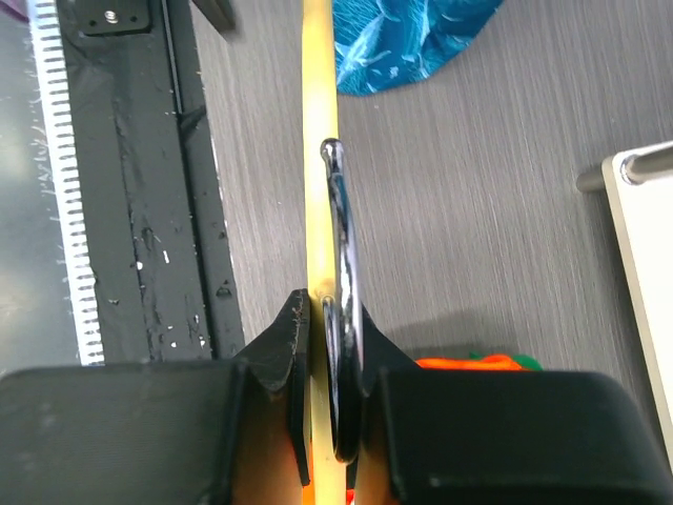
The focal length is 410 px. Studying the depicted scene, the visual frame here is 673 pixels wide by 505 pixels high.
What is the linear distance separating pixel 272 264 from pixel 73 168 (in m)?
0.221

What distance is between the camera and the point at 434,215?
0.437 metres

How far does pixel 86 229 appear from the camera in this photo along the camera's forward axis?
16.08 inches

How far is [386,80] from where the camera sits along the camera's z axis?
0.431 meters

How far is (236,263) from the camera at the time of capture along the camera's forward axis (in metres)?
0.423

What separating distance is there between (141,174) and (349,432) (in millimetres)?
404

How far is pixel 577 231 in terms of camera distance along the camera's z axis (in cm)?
44.9

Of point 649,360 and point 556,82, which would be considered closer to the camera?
point 649,360

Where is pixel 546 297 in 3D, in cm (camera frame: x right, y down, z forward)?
(22.6, 4.9, 44.5)

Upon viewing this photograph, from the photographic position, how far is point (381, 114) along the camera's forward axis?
435 millimetres

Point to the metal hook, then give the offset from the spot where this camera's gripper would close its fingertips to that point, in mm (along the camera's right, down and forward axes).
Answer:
(344,242), offset (4, -20, -50)

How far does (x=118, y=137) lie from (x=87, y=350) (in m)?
0.216

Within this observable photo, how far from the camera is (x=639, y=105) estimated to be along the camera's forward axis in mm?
457

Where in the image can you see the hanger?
(318, 158)

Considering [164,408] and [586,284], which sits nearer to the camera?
[164,408]

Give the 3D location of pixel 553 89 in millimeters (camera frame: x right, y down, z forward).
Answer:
(238, -179, 450)

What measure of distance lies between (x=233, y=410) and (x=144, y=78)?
463mm

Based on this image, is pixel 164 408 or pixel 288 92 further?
pixel 288 92

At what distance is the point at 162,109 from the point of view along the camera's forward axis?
0.419 metres
